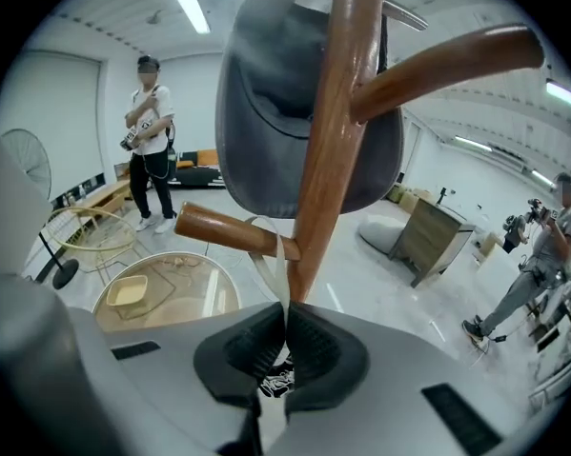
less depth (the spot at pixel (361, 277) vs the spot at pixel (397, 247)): The spot at pixel (361, 277)
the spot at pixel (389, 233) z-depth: 164cm
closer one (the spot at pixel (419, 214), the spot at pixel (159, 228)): The spot at pixel (419, 214)
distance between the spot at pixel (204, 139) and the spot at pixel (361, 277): 432cm
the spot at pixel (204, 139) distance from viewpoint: 309cm
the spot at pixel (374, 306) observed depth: 101cm
